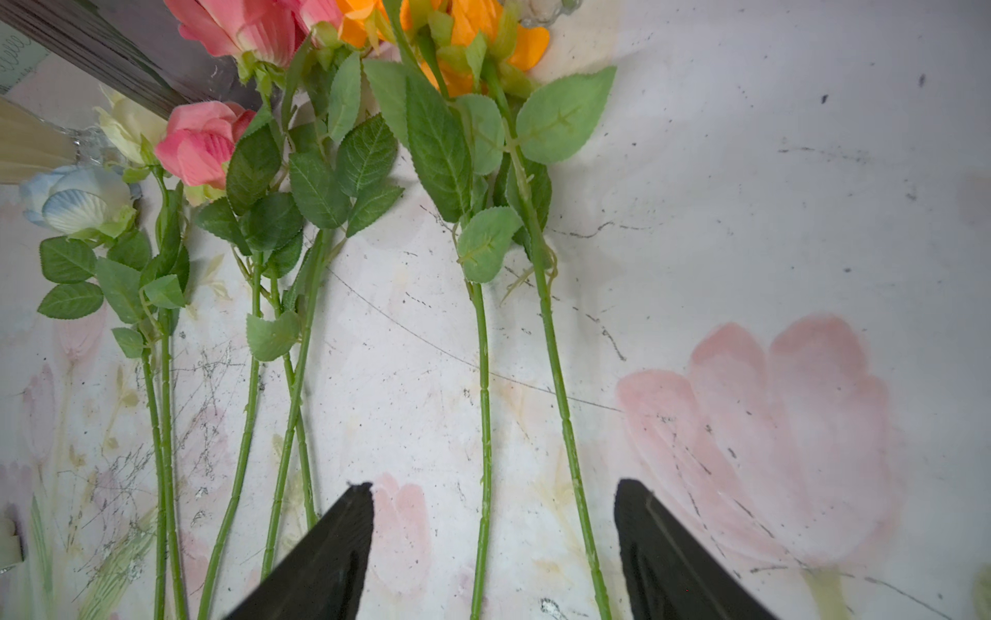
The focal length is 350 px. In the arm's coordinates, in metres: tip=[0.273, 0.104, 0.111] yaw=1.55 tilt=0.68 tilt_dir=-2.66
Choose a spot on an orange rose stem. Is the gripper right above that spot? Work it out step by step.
Orange rose stem: pixel (548, 328)
Going straight down, the gripper lands at: (560, 426)
Offset right in the image ≈ 0.000 m
Offset up in the image ≈ 0.048 m
Image right, in the arm's axes = (cos(yaw), sin(yaw)) = (cos(1.55), sin(1.55)) = (0.021, 1.000)
Image up, in the arm's axes = (-sin(yaw), cos(yaw)) = (-1.000, 0.021)
Move = offset right × image right + offset up × image up = 0.000 × (0.021, 1.000) + 0.048 × (-1.000, 0.021) = (-0.048, 0.001) m
New position = tip + move = (0.273, 0.104) + (-0.048, 0.001) = (0.225, 0.105) m
Distance to move = √((-0.048)² + 0.001²) = 0.048 m
Lined up (within 0.02 m)? 0.048 ≥ 0.02, so no
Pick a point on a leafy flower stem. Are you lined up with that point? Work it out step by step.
Leafy flower stem: pixel (146, 356)
Going straight down, the gripper lands at: (560, 426)
Offset right in the image ≈ -0.383 m
Offset up in the image ≈ 0.029 m
Image right, in the arm's axes = (cos(yaw), sin(yaw)) = (cos(1.55), sin(1.55)) = (0.021, 1.000)
Image up, in the arm's axes = (-sin(yaw), cos(yaw)) = (-1.000, 0.021)
Move = offset right × image right + offset up × image up = -0.383 × (0.021, 1.000) + 0.029 × (-1.000, 0.021) = (-0.037, -0.382) m
New position = tip + move = (0.273, 0.104) + (-0.037, -0.382) = (0.236, -0.278) m
Distance to move = √((-0.037)² + (-0.382)²) = 0.384 m
Lined up (within 0.02 m)? 0.384 ≥ 0.02, so no
